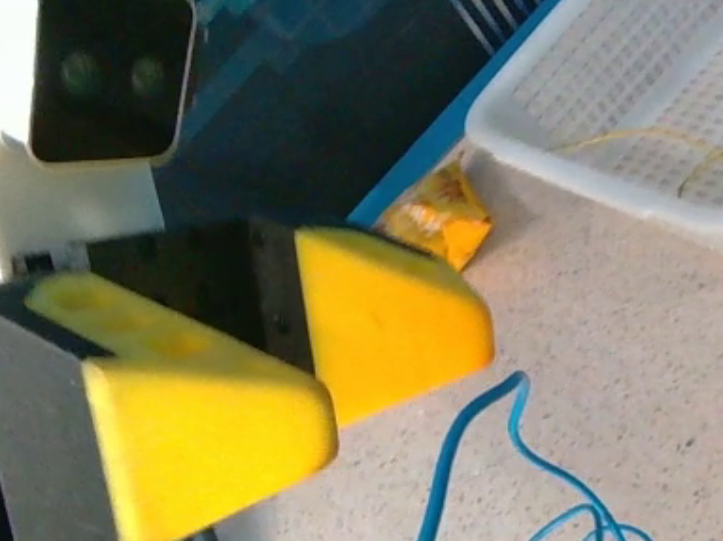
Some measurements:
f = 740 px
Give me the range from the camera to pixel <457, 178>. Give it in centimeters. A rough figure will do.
roughly 63 cm
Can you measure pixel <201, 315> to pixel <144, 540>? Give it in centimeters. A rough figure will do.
roughly 9 cm
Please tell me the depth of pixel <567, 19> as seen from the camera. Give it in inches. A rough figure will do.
roughly 21 in
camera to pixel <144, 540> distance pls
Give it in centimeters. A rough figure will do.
roughly 12 cm
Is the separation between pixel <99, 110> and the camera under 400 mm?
yep
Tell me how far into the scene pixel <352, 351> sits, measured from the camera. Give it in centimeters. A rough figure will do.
roughly 20 cm
